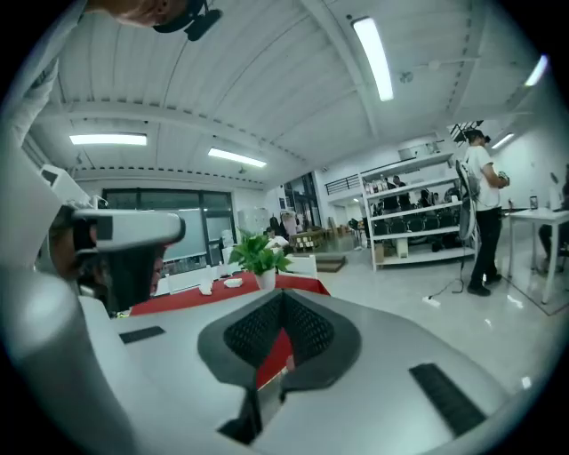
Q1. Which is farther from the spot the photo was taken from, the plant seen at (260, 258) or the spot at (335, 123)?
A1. spot at (335, 123)

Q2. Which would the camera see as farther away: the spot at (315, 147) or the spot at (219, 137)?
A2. spot at (315, 147)

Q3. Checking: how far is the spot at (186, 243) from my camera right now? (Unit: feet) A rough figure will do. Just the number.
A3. 10

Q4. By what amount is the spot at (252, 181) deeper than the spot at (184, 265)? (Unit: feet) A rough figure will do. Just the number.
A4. 5

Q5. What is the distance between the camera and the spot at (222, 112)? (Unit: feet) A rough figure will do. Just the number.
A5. 5

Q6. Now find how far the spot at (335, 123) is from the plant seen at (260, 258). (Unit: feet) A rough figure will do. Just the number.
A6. 9

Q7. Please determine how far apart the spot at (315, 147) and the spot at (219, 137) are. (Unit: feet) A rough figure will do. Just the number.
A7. 7

